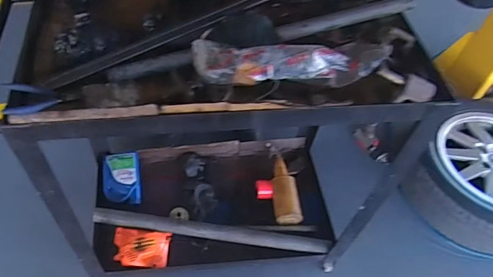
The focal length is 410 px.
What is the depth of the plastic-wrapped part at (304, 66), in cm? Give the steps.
Opposite edges: (191, 60), (380, 65)
Real size ≈ 36.1 cm
Size in pixels = √((380 − 191)² + (65 − 60)²) = 189 px
Depth = focal length × real size ÷ size in pixels = 410 × 36.1 ÷ 189 = 78.3 cm
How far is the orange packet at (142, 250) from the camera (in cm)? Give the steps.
Opposite edges: (113, 242), (170, 242)
Real size ≈ 18.2 cm
Size in pixels = 170 − 113 = 57 px
Depth = focal length × real size ÷ size in pixels = 410 × 18.2 ÷ 57 = 130.9 cm
